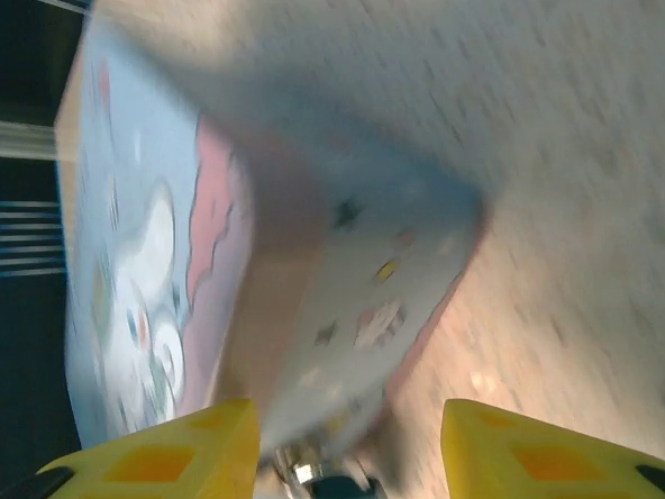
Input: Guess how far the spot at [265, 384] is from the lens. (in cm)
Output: 9.9
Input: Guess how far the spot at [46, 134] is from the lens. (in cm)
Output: 71.7
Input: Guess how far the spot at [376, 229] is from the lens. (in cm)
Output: 9.3
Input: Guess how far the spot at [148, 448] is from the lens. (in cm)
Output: 7.2
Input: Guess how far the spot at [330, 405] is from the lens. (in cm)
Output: 12.6
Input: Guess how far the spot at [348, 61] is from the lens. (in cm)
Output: 16.0
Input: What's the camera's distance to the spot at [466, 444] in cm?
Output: 7.5
